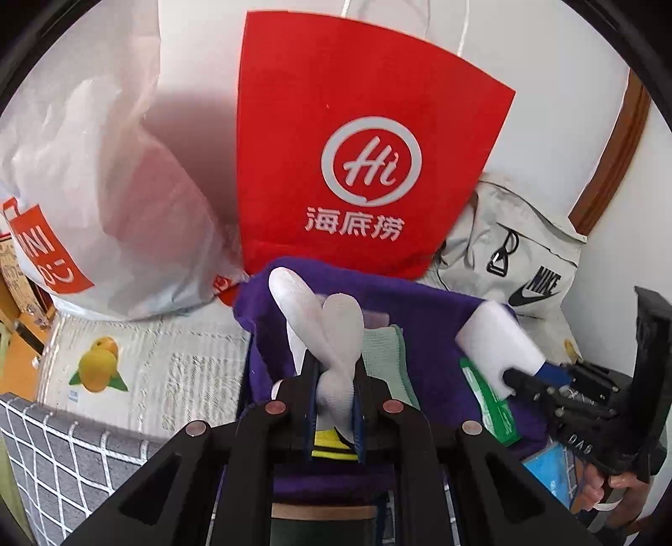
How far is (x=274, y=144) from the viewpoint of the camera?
176 millimetres

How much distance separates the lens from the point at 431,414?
22.5 centimetres

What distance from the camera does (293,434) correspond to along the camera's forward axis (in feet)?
0.224

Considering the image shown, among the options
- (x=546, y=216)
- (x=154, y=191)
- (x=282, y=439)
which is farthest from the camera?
(x=546, y=216)

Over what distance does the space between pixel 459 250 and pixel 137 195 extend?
356 millimetres

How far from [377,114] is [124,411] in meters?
0.334

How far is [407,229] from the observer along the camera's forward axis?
253 millimetres

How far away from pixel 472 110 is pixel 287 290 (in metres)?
0.208

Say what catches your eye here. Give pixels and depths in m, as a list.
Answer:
- glove (336, 336): 0.109 m

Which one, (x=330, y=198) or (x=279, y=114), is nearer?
(x=279, y=114)

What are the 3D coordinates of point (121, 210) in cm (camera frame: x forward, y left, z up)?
(12.0, 13.6, 5.3)

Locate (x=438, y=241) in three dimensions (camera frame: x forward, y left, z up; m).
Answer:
(0.271, -0.120, 0.057)

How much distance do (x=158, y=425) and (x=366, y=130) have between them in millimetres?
302

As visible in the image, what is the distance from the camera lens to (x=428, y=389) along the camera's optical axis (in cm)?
24.2

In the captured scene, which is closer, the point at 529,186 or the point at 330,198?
the point at 330,198

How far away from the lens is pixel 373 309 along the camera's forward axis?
285 millimetres

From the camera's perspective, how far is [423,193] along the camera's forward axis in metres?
0.220

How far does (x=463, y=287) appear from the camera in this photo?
1.053ft
